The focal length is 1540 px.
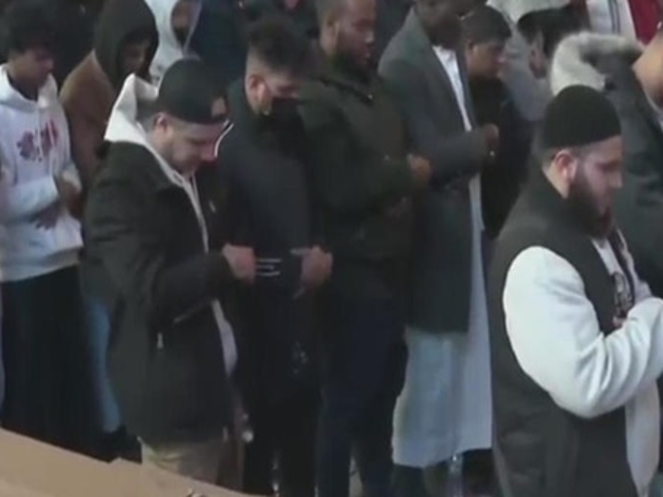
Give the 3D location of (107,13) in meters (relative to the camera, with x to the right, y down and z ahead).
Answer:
(-0.81, -0.85, 5.51)

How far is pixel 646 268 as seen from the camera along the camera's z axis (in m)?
4.25

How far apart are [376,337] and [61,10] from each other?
2.78m

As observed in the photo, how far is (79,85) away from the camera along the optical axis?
5.53 m

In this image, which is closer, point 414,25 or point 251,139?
point 251,139

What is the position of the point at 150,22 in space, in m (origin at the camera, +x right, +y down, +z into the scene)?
(-0.65, -0.81, 5.46)

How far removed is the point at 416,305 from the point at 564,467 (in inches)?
75.7

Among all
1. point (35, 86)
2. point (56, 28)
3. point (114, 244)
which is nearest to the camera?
point (114, 244)

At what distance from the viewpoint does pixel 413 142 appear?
17.3 feet

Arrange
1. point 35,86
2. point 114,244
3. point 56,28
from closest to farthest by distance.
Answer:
1. point 114,244
2. point 35,86
3. point 56,28

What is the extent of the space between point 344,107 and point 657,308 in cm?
167

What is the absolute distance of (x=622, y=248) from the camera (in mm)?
3746

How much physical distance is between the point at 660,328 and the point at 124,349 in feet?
4.82

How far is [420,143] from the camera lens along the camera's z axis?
17.3 feet

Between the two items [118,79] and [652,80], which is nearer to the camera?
[652,80]

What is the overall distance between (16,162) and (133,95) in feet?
3.57

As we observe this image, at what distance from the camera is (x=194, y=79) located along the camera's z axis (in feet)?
13.2

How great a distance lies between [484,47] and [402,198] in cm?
90

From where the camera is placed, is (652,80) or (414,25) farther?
(414,25)

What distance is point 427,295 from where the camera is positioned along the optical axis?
5384 millimetres

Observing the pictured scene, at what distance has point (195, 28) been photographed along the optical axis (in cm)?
721

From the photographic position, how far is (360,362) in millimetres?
5031

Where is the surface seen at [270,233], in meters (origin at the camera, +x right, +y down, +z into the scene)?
(-0.18, -0.04, 4.60)
